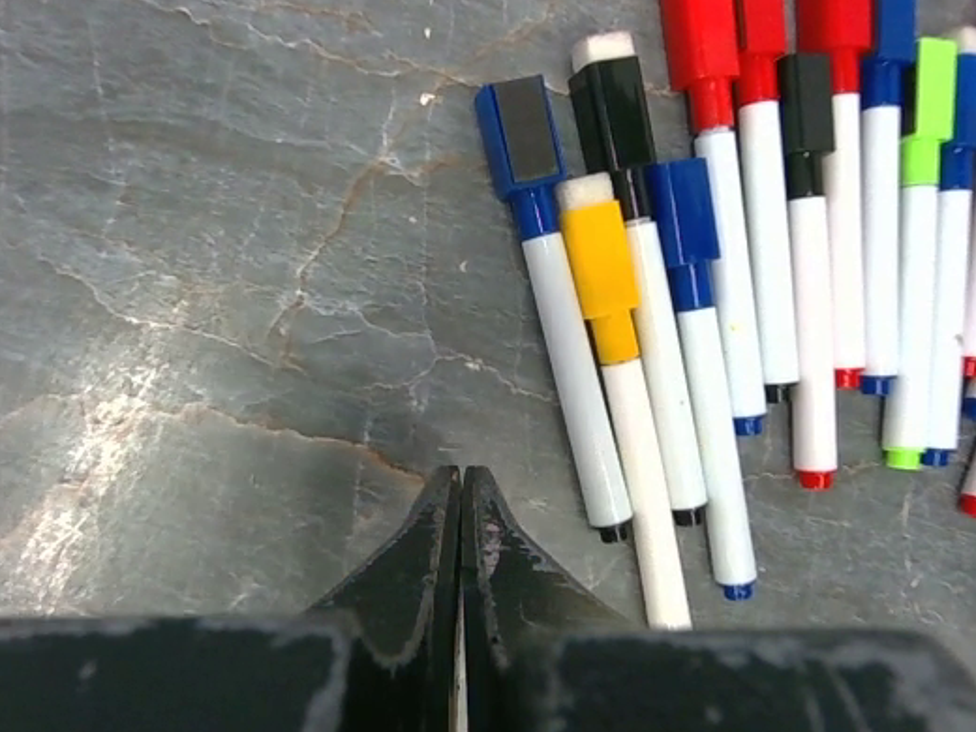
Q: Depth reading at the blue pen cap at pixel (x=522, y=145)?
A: approx. 6.0 inches
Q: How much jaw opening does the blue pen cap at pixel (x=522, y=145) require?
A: approx. 0.6 inches
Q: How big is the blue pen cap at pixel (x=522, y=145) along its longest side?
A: approx. 1.3 inches
